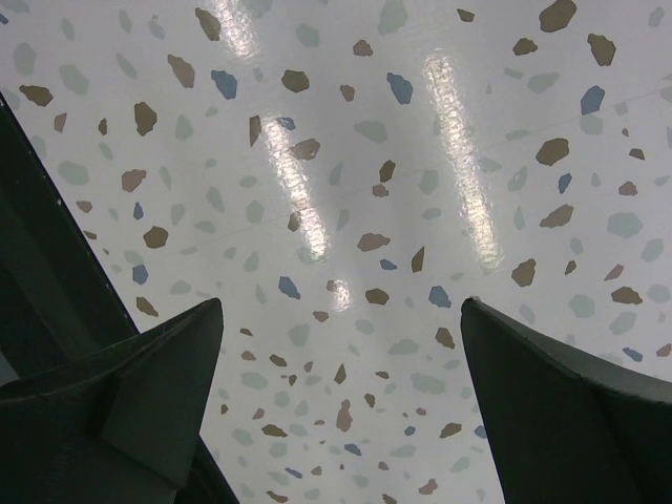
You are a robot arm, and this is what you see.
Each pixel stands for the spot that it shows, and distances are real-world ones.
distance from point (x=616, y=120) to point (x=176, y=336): 0.25 meters
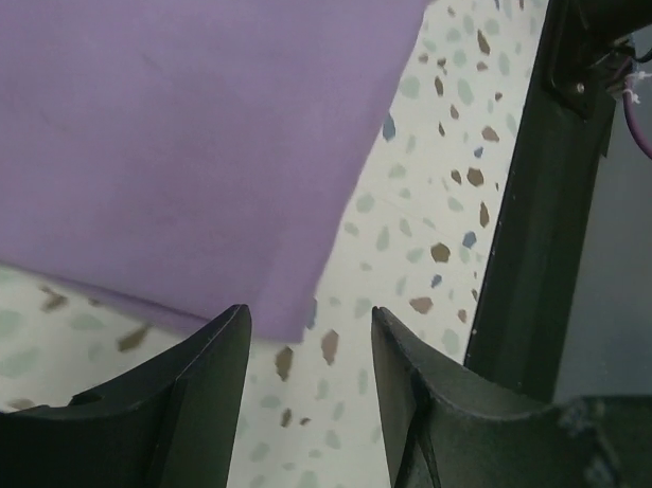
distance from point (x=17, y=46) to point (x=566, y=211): 0.41 meters
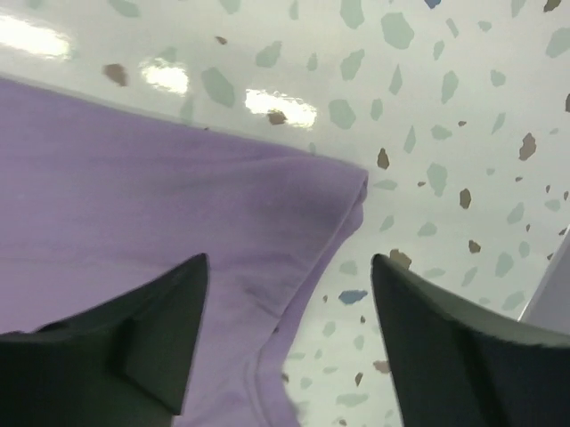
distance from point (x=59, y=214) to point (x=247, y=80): 0.12 meters
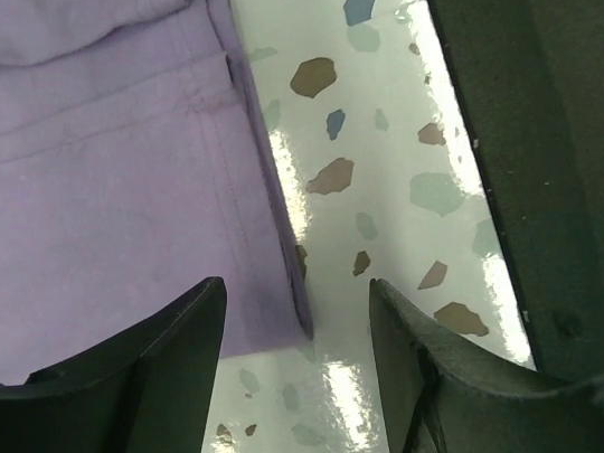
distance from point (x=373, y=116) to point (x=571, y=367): 0.12 meters
